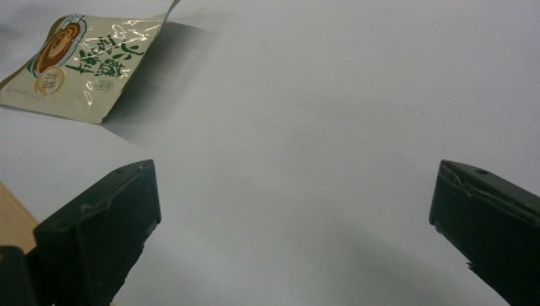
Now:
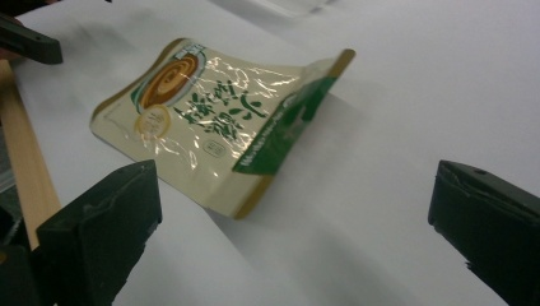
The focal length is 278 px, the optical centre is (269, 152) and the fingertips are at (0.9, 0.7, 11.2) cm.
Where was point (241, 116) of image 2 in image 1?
[123, 58]
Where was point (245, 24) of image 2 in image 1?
out of view
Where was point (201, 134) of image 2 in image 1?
[92, 78]
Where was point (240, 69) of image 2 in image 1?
[116, 25]
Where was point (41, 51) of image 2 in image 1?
out of view
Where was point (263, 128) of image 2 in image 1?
[141, 62]
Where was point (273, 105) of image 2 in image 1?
[147, 45]
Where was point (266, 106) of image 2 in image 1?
[142, 47]
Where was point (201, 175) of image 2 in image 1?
[97, 106]
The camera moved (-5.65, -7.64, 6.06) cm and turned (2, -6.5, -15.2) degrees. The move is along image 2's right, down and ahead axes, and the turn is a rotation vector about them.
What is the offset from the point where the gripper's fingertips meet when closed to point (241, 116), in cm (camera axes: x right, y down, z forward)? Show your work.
In image 1: (123, 58)
Lens distortion: small
With the camera's turn undone = (123, 58) rotated by (-2, 6.5, 15.2) degrees = (189, 44)
Parallax in y = 44 - 116 = -72 px
Pixels from centre = 44 - 152 = -108 px
Depth = (focal length · move down - pixels from centre · move ahead) / parallax = (278 · (-7.64) - (-108) · 6.06) / (-72) = (-2123.92 - (-654.48)) / (-72) = -1469.44 / (-72) = 20.4 cm
Right of the camera = (x - centre x) · depth / focal length = (241 - 269) · 20.4 / 278 = -2.1 cm
Down from the camera = (y - centre y) · depth / focal length = (116 - 152) · 20.4 / 278 = -2.6 cm
Offset = (right, down, depth) - fingertips = (-2.1, -2.6, 20.4) - (0.9, 0.7, 11.2) = (-3.0, -3.3, 9.2) cm
Between the fingers? no
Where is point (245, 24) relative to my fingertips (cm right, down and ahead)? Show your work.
In image 1: out of view, so can't triangulate
Estimated depth ≈ 28.4 cm
Right of the camera = (x - centre x) · depth / focal length = (245 - 269) · 28.4 / 278 = -2.5 cm
Down from the camera = (y - centre y) · depth / focal length = (24 - 152) · 28.4 / 278 = -13.1 cm
Offset = (right, down, depth) - fingertips = (-2.5, -13.1, 28.4) - (0.9, 0.7, 11.2) = (-3.4, -13.8, 17.2) cm
Between the fingers? no
